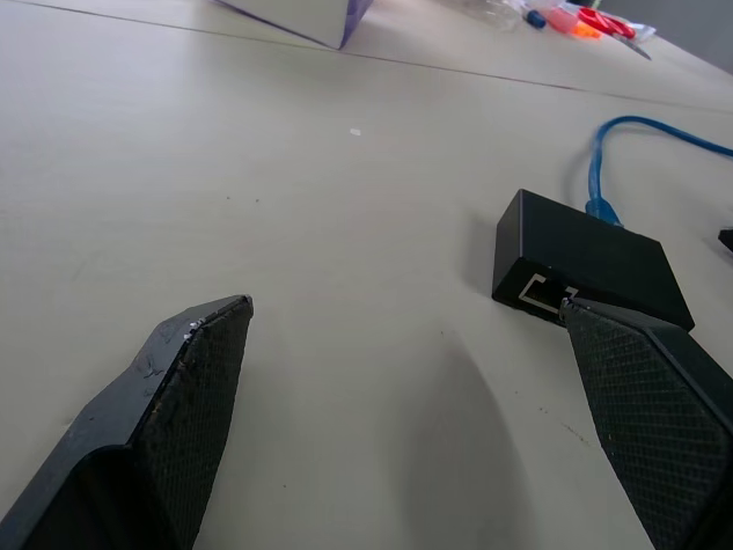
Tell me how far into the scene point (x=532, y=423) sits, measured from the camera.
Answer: 12 cm.
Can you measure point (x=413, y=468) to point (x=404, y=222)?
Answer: 9 cm.
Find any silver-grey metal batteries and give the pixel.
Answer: I can't find the silver-grey metal batteries in this picture.
